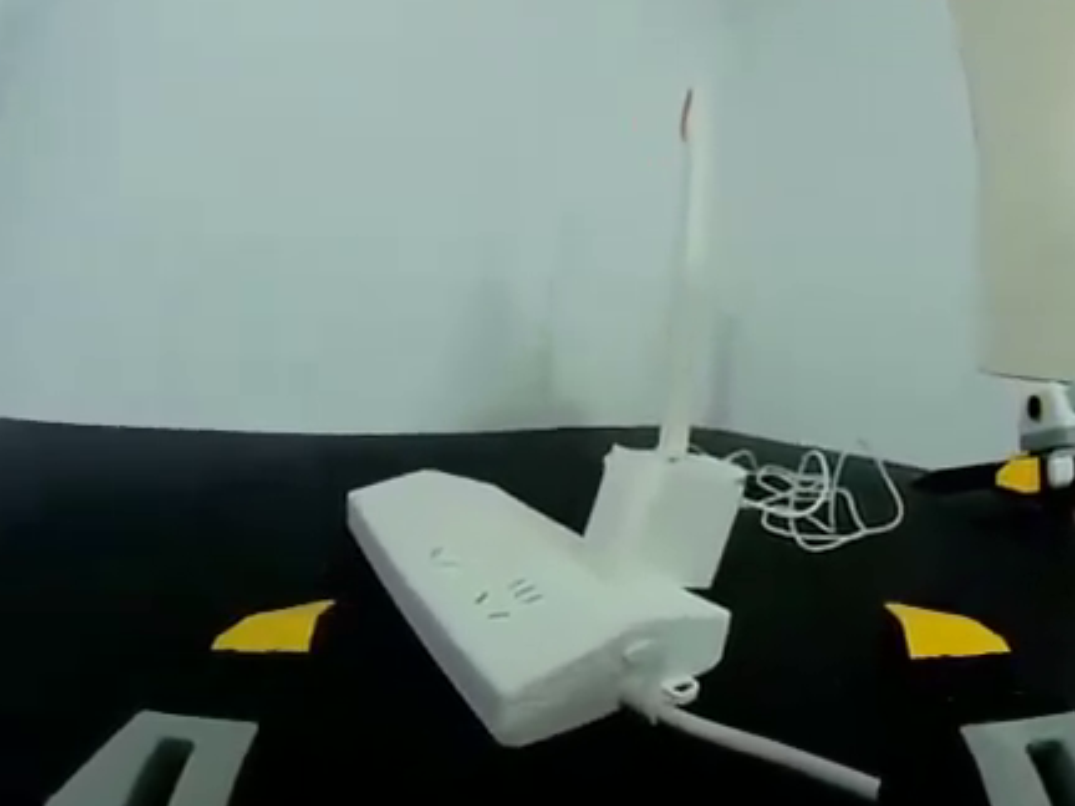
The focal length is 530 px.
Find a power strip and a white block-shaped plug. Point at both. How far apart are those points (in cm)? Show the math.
Power strip: pixel (543, 640), depth ≈ 15.4 cm
White block-shaped plug: pixel (665, 511), depth ≈ 20.5 cm
Gap across the image ≈ 5.4 cm
Depth gap = 20.5 - 15.4 = 5.1 cm
Distance = √(gap across the image² + depth gap²) = √(5.4² + 5.1²) = 7.4 cm
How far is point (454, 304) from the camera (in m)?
0.668
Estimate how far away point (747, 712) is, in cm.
15.7
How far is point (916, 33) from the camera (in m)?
0.654
